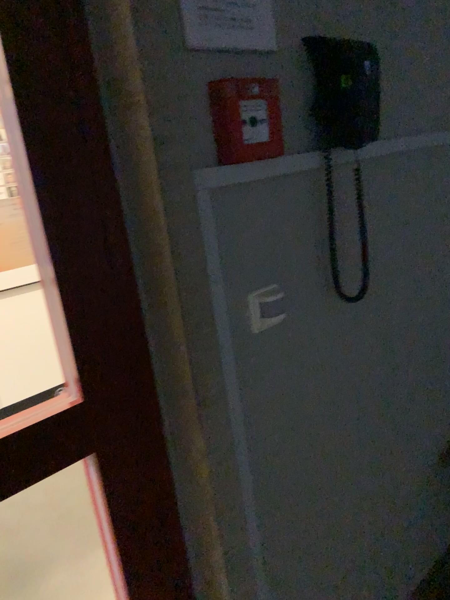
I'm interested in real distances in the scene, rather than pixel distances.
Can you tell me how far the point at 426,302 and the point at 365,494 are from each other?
0.57 metres

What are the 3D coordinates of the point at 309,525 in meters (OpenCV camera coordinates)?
(0.20, 0.54, 1.17)

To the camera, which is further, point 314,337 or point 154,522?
point 314,337

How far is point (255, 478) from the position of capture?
1.01 m

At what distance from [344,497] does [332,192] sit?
2.51 feet

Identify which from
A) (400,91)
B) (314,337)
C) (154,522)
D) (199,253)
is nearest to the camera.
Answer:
(199,253)

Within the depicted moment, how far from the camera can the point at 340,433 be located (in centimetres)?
123

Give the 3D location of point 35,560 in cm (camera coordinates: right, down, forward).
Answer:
(-76, 107, 201)

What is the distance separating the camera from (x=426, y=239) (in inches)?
55.0

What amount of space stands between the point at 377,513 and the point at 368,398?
356 millimetres

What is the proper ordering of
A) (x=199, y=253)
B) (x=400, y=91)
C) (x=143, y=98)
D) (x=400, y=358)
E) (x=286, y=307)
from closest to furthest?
(x=143, y=98) → (x=199, y=253) → (x=286, y=307) → (x=400, y=91) → (x=400, y=358)

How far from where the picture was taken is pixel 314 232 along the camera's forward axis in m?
1.07

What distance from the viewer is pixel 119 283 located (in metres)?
0.81

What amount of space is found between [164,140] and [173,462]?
1.84 ft

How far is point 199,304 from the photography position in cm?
83

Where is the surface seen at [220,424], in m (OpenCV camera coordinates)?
(-0.01, 0.23, 0.89)

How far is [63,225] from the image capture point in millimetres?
731

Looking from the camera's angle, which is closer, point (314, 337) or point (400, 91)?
point (314, 337)

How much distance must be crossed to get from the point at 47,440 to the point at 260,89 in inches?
26.9

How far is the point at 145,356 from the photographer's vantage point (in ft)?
2.81

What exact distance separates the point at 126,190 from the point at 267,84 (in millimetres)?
327

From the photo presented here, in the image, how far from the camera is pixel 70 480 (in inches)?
97.4

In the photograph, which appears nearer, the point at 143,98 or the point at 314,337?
the point at 143,98
